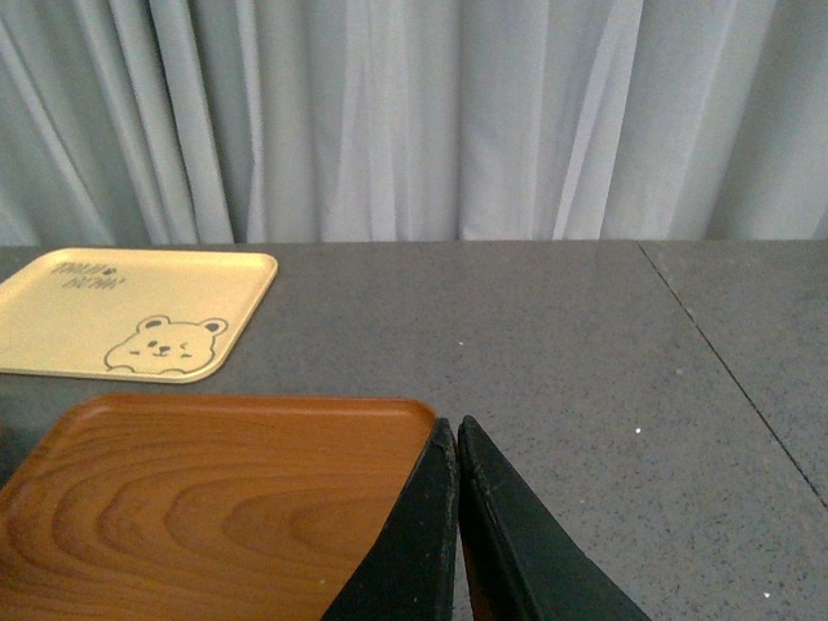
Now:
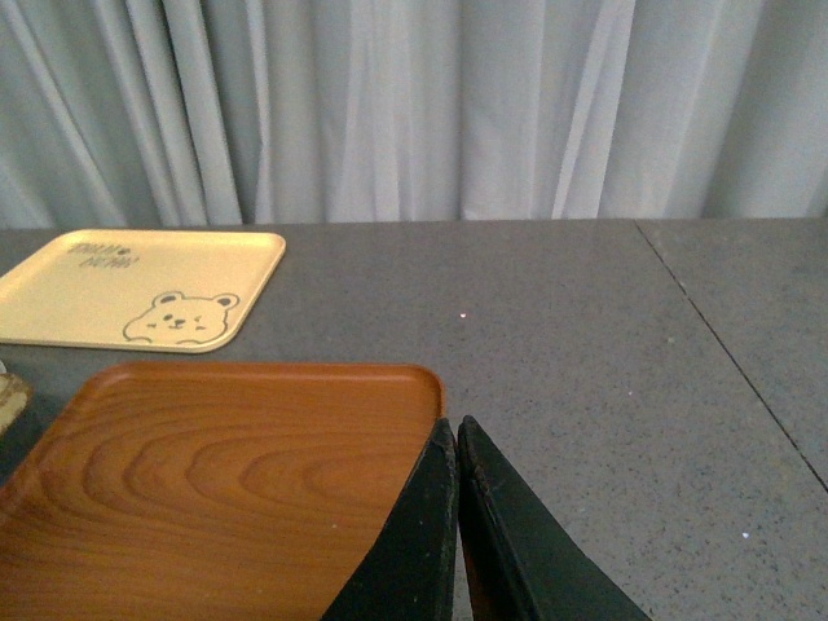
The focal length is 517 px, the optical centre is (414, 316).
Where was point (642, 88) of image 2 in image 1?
[646, 107]
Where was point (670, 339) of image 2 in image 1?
[678, 370]
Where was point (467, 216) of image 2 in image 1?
[466, 237]
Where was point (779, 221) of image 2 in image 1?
[786, 243]
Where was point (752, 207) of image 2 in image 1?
[758, 229]
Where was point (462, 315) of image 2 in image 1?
[460, 342]
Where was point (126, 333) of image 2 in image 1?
[107, 361]
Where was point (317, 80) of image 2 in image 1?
[311, 97]
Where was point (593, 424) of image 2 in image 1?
[599, 466]
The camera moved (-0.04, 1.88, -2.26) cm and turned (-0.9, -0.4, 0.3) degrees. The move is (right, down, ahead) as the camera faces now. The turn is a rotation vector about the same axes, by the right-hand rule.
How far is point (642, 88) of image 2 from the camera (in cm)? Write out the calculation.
Same point in image 1: (646, 107)
Lens distortion: small
Corrected for the turn = (646, 107) rotated by (0.9, 0.4, -0.3) degrees = (651, 96)
Parallax in x = 651 - 642 = 9 px, too small to triangulate
Depth ≈ 57.8 cm
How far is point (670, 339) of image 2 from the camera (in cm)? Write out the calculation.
Same point in image 1: (678, 370)
Lens distortion: small
Corrected for the turn = (678, 370) rotated by (0.9, 0.4, -0.3) degrees = (682, 361)
Parallax in y = 361 - 339 = 22 px
Pixels from centre = 361 - 316 = 45 px
Depth = (focal length × move down - pixels from centre × move ahead) / parallax = (517 × 1.88 - 45 × (-2.26)) / 22 = (971.96 - (-101.7)) / 22 = 1073.66 / 22 = 48.8 cm
